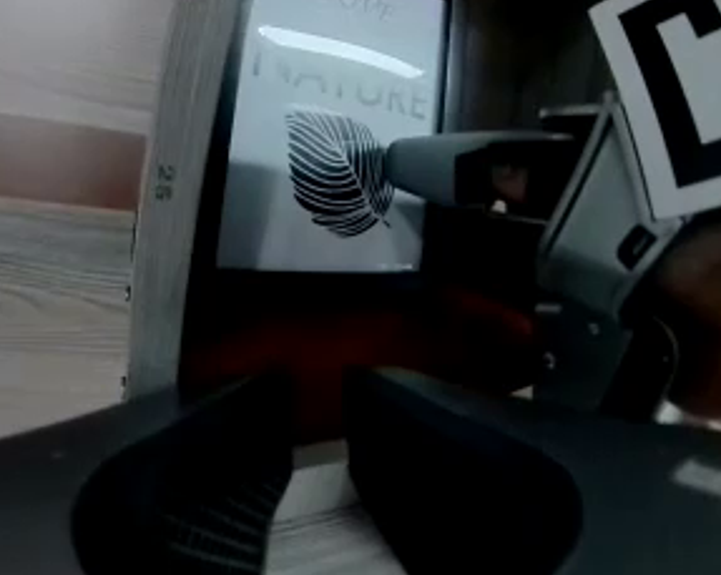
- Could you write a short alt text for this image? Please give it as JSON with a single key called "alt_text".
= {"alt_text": "Wrist-camera view of dark gripper fingers in front of a framed leaf print, with a grey mechanical device at the right"}
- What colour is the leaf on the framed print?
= The leaf is black with pale vein lines.
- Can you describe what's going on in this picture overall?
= A dark pair of gripper fingers reaches in from the bottom of a dim, slightly blurry view. Beyond them is a dark-framed picture with a leaf design and the word NATURE, with a grey mechanical gripper-like device reaching in front of it from the right. Pale wood-grain surfaces fill the left side, and part of a black-and-white square marker shows at the top right.
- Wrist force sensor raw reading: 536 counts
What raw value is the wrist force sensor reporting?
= 536 counts
- How far from the camera would you say the surface at column 16, row 340 is (centimeters)?
= 17.2
